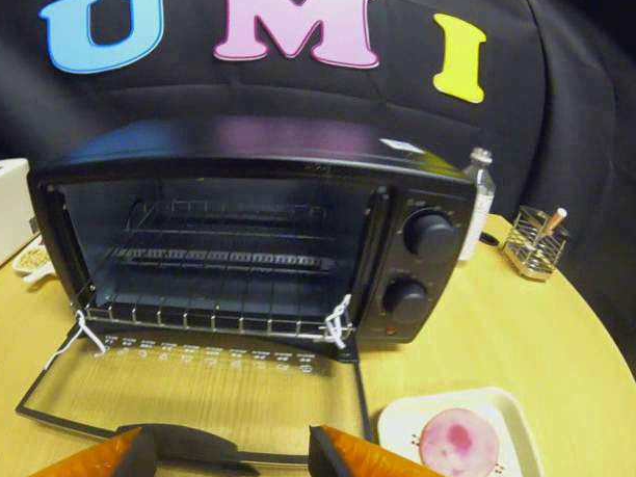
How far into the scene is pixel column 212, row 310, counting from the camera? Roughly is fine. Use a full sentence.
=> The z-distance from the camera to pixel column 212, row 310 is 27 centimetres.
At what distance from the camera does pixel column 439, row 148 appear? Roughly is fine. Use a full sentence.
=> The distance between the lens and pixel column 439, row 148 is 84 centimetres.
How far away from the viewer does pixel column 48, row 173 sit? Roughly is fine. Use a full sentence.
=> Measured from the camera, pixel column 48, row 173 is 18 centimetres away.
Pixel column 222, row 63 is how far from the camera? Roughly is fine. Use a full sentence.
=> Judging by eye, pixel column 222, row 63 is 64 centimetres from the camera.
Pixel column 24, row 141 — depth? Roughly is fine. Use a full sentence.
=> The camera sees pixel column 24, row 141 at a depth of 56 centimetres.
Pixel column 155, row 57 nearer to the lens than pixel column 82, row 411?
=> no
